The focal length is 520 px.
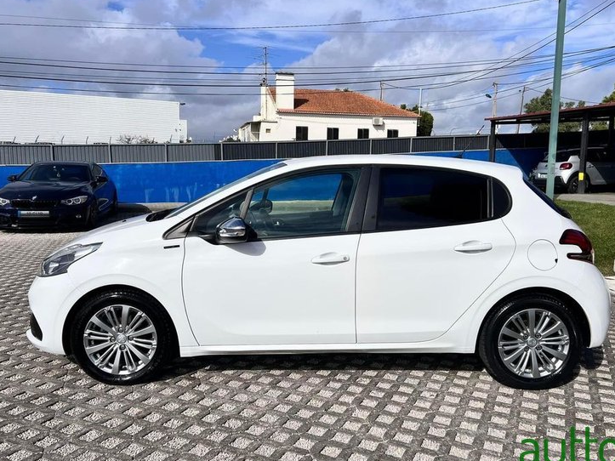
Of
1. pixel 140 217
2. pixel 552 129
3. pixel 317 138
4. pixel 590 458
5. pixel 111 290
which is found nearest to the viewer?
pixel 590 458

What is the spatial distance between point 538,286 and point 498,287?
278 millimetres

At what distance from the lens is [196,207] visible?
376 cm

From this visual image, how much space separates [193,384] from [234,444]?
88cm

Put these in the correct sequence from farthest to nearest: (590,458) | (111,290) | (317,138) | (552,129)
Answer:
(317,138) > (552,129) > (111,290) > (590,458)

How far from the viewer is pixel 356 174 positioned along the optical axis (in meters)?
3.79

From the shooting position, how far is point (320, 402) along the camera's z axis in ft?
11.7

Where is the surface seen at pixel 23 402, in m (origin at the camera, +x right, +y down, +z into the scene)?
(-1.92, 1.16, 3.57)

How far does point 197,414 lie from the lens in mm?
3402

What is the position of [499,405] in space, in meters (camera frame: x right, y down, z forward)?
(1.31, 1.19, 3.52)

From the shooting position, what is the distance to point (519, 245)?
361cm

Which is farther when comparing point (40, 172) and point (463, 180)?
point (40, 172)

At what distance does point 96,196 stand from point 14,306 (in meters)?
6.94

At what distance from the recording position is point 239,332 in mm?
3669

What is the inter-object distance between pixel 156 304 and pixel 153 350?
1.11ft

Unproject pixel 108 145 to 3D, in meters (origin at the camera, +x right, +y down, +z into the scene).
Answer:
(-7.52, -3.21, 19.73)

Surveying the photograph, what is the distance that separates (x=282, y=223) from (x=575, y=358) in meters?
2.31

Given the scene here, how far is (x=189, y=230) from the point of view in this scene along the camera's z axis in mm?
3678

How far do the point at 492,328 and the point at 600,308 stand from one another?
0.77m

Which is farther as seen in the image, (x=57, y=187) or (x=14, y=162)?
(x=14, y=162)

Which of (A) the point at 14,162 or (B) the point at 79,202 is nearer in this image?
(B) the point at 79,202

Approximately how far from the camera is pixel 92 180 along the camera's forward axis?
1258cm

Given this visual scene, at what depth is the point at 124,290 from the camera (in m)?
3.67
